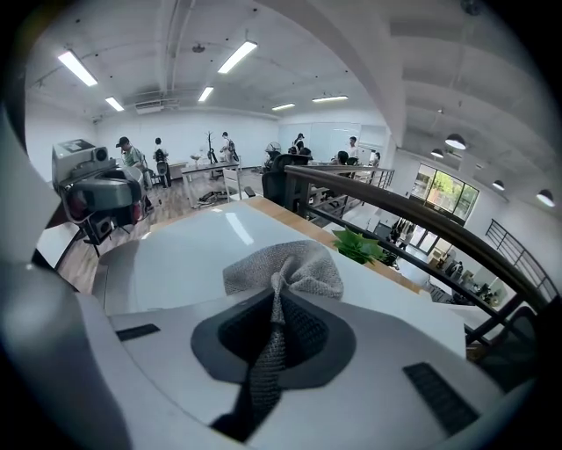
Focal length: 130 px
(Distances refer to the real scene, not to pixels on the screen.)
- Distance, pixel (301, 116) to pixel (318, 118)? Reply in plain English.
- The estimated distance from pixel (318, 118) to pixel (301, 116) is 80.8 cm.
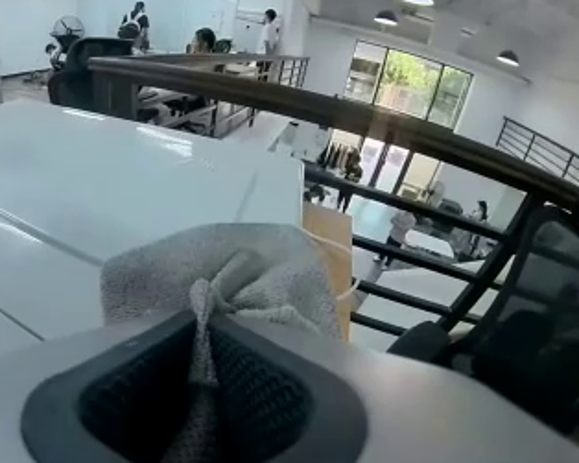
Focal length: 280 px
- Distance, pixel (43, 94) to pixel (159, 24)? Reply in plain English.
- The estimated distance from pixel (159, 24) to pixel (43, 94) is 268.3 cm.
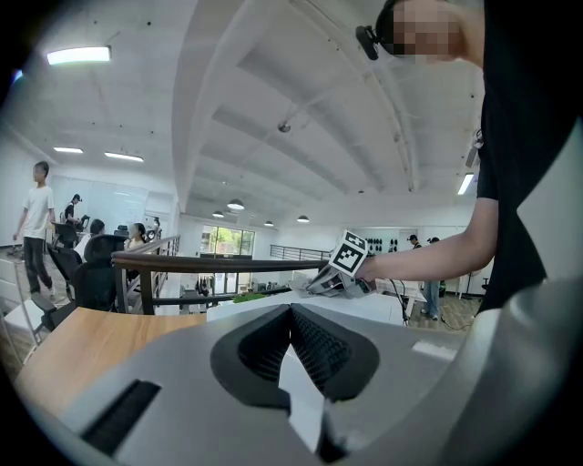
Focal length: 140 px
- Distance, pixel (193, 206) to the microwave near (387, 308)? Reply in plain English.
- The estimated distance from the microwave near (387, 308) to pixel (193, 206) is 786.3 cm.
